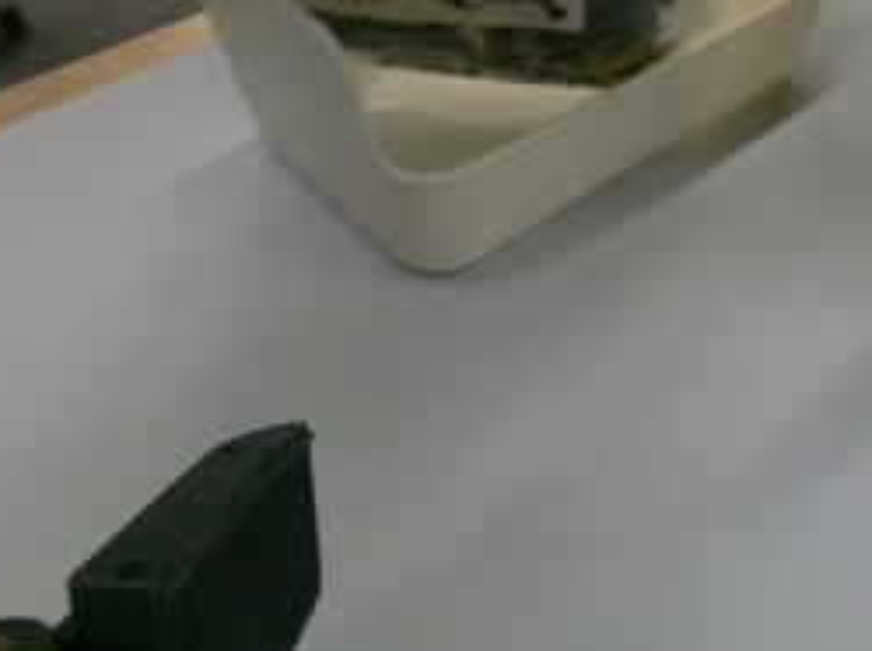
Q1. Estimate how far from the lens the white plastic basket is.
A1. ~22.5 cm

